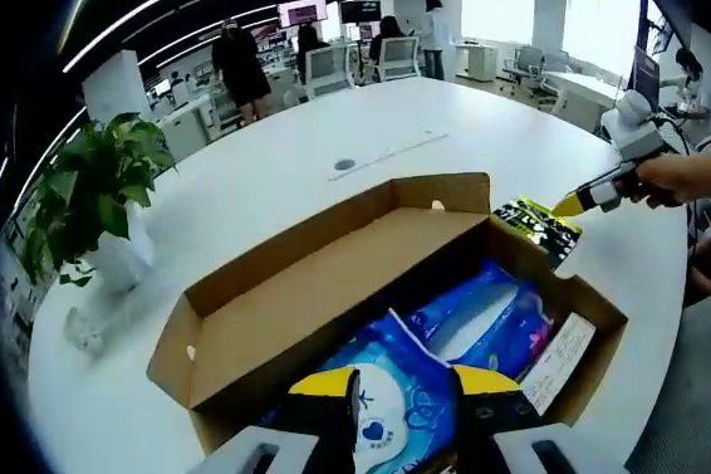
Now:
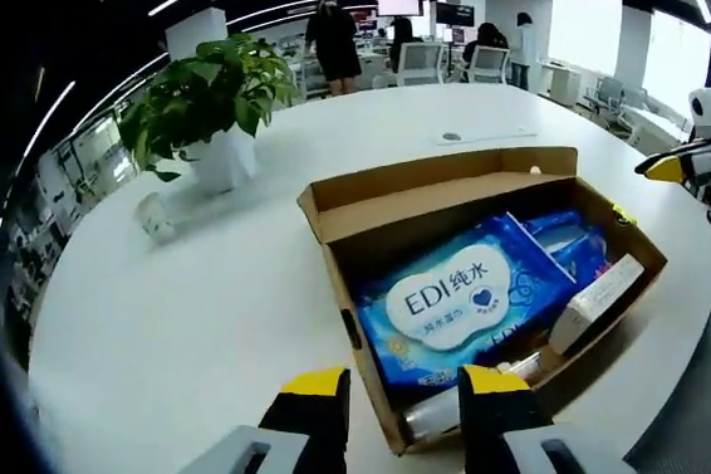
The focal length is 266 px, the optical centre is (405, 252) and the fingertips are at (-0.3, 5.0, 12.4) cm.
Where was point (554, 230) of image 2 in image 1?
[469, 301]
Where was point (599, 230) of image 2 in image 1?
[531, 284]
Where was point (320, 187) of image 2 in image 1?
[195, 291]
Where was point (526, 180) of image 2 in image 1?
[425, 234]
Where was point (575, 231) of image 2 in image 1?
[499, 291]
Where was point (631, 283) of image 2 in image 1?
[575, 364]
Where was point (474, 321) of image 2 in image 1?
[369, 457]
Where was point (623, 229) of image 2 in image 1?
[561, 282]
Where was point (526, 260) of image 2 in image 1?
[421, 376]
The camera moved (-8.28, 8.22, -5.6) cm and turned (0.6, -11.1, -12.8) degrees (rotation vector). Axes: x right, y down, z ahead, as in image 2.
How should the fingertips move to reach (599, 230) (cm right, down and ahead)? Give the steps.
Same point in image 1: (531, 284)
Lens distortion: too large to triangulate
Depth by eye ≈ 24.4 cm
Right of the camera ≈ 22.2 cm
Down from the camera ≈ -2.5 cm
From the fingertips = (right, down, depth) − fingertips = (22.2, -2.5, 24.4) − (-0.3, 5.0, 12.4) = (22.5, -7.5, 12.0) cm
If I closed now, would that point be between the fingertips? no
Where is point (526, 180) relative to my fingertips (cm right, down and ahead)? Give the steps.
Same point in image 1: (425, 234)
Lens distortion: too large to triangulate
Depth by eye ≈ 28.5 cm
Right of the camera ≈ 14.4 cm
Down from the camera ≈ -8.5 cm
From the fingertips = (right, down, depth) − fingertips = (14.4, -8.5, 28.5) − (-0.3, 5.0, 12.4) = (14.7, -13.5, 16.1) cm
If I closed now, would that point be between the fingertips? no
